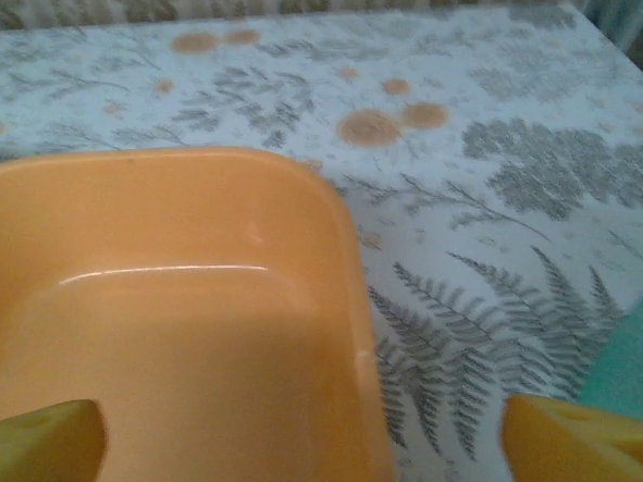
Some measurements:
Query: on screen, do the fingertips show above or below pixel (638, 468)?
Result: In the photo, the fingertips are above pixel (638, 468).
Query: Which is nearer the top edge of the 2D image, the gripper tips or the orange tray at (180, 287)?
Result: The orange tray at (180, 287) is nearer the top of the 2D image than the gripper tips.
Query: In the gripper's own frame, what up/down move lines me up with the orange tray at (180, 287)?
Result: Move 1.0in down.
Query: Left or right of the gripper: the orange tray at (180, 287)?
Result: My answer: left.
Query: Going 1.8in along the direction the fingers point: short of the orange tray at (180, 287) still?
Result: yes
